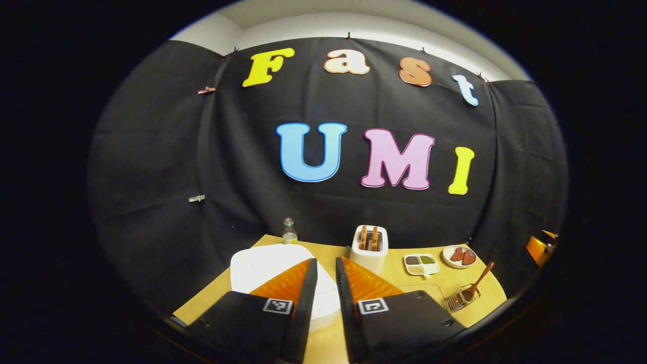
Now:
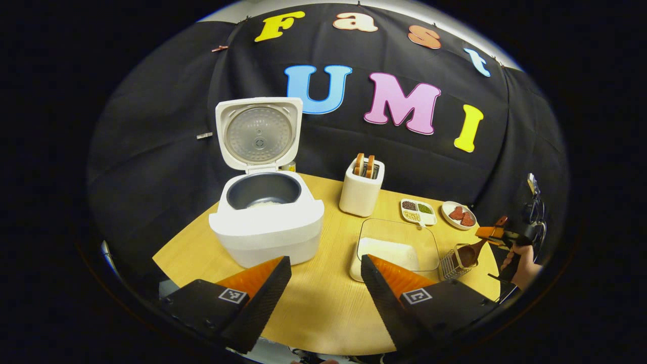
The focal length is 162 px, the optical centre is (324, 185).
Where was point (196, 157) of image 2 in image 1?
[191, 221]
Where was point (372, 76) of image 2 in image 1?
[367, 133]
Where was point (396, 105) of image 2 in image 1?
[392, 164]
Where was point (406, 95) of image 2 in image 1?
[401, 151]
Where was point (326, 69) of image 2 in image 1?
[320, 127]
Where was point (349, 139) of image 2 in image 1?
[347, 204]
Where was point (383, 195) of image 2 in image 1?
[386, 254]
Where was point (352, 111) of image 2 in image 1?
[348, 175]
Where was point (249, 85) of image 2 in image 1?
[240, 143]
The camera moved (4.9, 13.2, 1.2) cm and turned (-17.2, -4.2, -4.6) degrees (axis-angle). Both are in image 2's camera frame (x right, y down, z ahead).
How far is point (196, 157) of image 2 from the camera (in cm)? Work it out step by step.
Same point in image 1: (191, 221)
Lens distortion: too large to triangulate
Depth by eye ≈ 71.9 cm
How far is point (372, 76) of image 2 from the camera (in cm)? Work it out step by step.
Same point in image 1: (367, 133)
Lens distortion: too large to triangulate
Depth by eye ≈ 54.1 cm
